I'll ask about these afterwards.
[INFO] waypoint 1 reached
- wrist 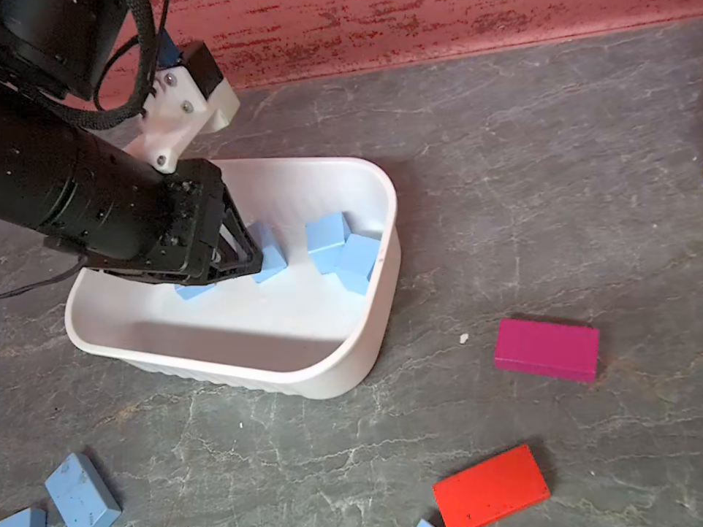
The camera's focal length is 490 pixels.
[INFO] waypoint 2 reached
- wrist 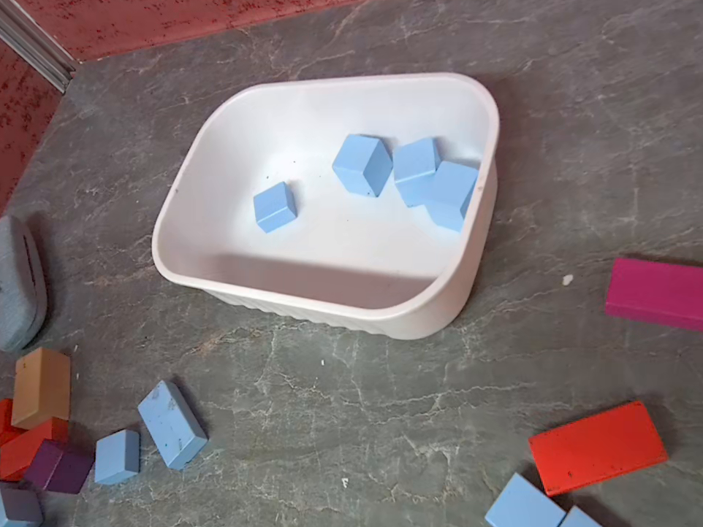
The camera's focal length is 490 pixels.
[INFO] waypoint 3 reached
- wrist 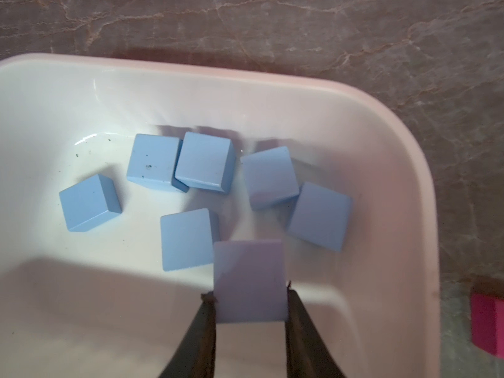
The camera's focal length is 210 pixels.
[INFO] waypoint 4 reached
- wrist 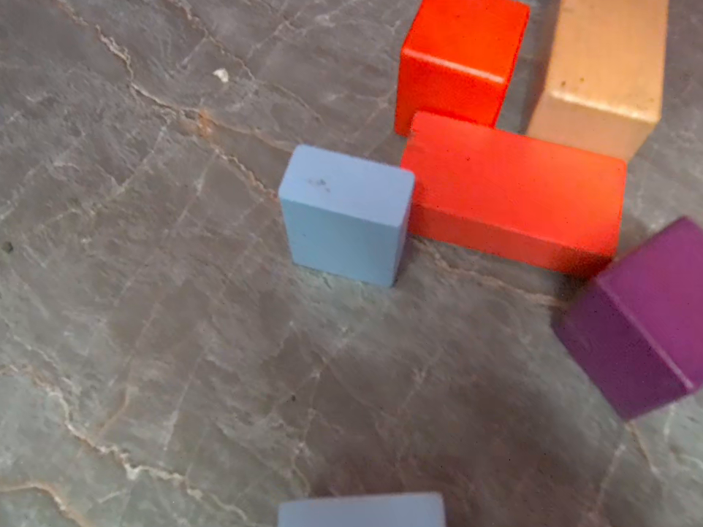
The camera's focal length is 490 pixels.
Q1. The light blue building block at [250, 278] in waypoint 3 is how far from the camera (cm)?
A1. I'd estimate 8.8 cm.

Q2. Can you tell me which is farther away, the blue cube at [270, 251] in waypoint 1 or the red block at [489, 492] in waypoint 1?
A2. The farther one is the blue cube.

